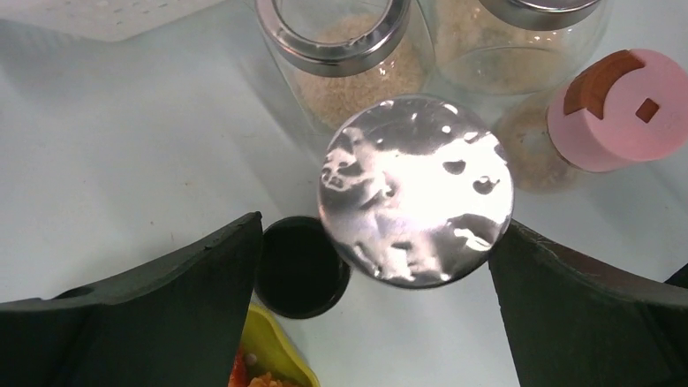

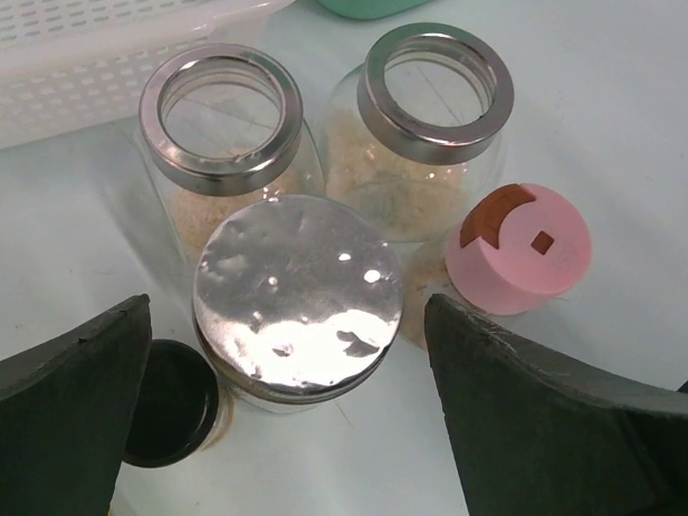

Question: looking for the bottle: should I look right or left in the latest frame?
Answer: Right.

